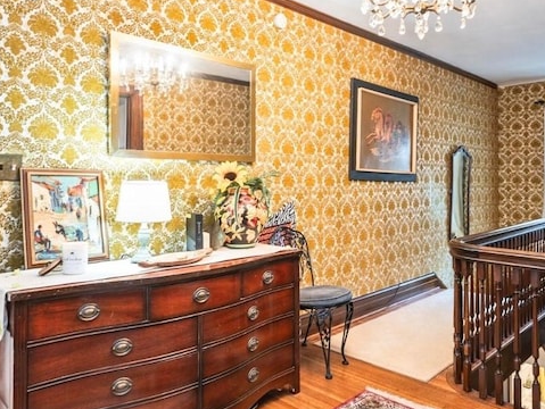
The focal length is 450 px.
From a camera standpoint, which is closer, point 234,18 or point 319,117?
point 234,18

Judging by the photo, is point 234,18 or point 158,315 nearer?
point 158,315

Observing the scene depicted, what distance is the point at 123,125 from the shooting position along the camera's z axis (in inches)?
101

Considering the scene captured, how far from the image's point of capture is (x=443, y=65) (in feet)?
17.2

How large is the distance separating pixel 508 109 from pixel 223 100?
16.3ft

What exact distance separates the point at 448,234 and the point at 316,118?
2.76 meters

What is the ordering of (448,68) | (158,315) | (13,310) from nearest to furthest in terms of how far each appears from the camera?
(13,310), (158,315), (448,68)

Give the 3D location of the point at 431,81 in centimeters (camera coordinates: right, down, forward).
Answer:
(181, -140, 511)

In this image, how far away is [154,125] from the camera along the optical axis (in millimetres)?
2722

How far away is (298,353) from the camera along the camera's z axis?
2725 mm

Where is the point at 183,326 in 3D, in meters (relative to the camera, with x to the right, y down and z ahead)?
(-0.41, 0.57, 2.08)

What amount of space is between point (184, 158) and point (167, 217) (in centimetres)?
63

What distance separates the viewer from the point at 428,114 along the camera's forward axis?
16.6ft

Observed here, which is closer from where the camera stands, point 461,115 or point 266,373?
point 266,373

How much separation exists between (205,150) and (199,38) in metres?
0.71

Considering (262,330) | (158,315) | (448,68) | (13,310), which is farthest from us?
(448,68)

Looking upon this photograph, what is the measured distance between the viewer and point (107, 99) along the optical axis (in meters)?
2.53

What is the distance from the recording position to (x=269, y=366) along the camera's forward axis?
2539 mm

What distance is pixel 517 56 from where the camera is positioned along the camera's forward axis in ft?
16.2

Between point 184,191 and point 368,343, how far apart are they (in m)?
1.90

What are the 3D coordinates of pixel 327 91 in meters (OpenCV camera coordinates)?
(0.47, -0.97, 3.88)

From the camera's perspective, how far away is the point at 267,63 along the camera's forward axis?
339 cm

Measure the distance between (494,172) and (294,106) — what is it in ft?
13.4
